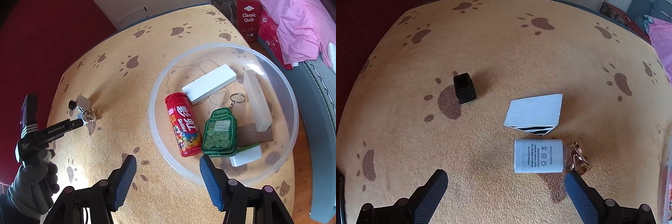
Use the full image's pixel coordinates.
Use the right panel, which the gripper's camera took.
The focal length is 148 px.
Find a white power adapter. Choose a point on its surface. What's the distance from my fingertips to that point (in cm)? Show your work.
Where the fingertips would meet: at (505, 167), depth ≈ 13.1 cm
White power adapter: at (538, 159), depth ≈ 12.1 cm
Ahead = object depth - fingertip depth = 12.1 - 13.1 = -1.0 cm
Right of the fingertips ≈ 2.8 cm
Down from the fingertips ≈ -0.9 cm
Distance = √(ahead² + right² + down²) = √((-1.0)² + 2.8² + (-0.9)²) = 3.1 cm
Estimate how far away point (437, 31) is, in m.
0.200
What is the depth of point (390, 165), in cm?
13.7
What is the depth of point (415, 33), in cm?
20.5
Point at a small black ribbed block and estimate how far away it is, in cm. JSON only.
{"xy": [464, 88], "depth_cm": 13.9}
